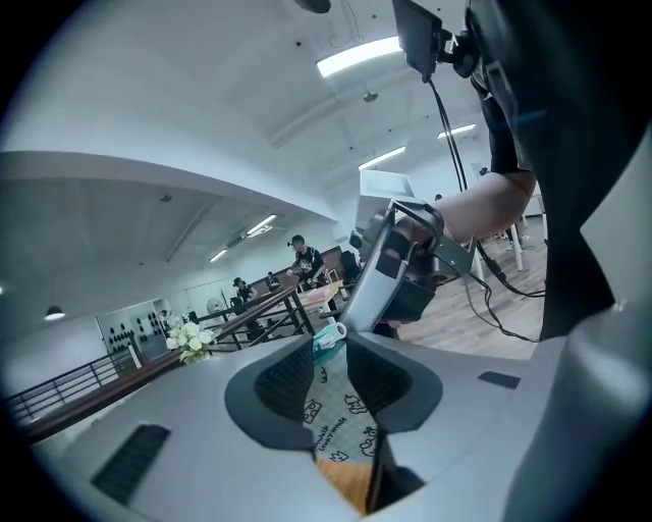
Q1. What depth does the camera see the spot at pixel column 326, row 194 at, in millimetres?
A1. 4895 mm.

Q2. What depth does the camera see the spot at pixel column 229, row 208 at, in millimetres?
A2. 3499 mm.

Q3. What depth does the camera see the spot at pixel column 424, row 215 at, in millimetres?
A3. 130 mm.

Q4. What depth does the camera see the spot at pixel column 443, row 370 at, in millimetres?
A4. 42 mm.

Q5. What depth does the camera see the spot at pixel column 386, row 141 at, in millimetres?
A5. 3280 mm.

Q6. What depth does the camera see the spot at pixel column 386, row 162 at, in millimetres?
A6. 3895 mm.

